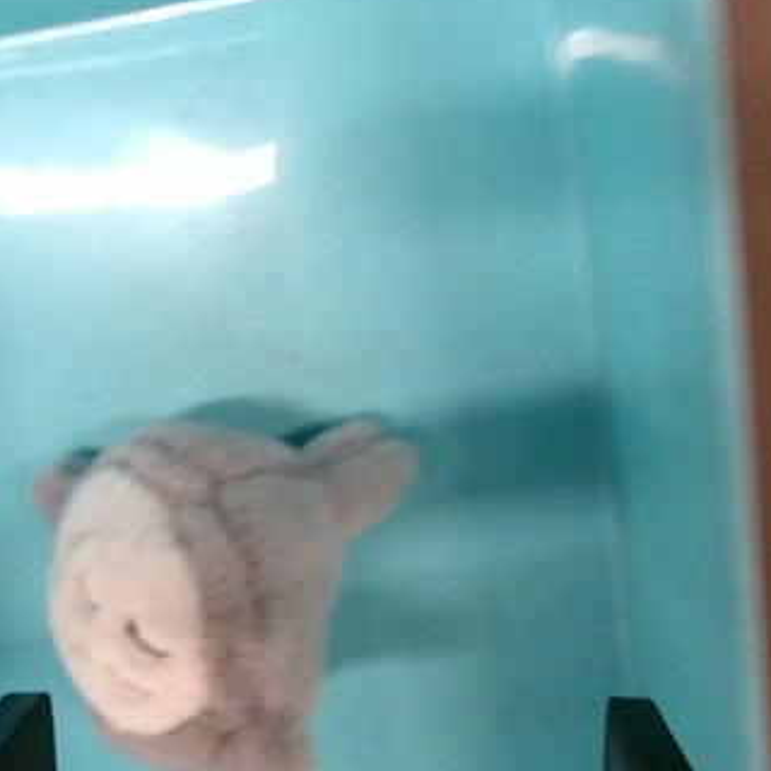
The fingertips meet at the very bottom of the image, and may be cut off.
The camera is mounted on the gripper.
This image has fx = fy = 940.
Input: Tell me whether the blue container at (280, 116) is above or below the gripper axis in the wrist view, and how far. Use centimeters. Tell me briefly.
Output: Roughly 13.2 centimeters up.
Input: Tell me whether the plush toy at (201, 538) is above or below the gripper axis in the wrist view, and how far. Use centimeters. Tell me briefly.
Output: Roughly 2.4 centimeters up.
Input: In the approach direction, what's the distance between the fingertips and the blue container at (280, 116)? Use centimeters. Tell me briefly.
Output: Still 10.7 centimeters.
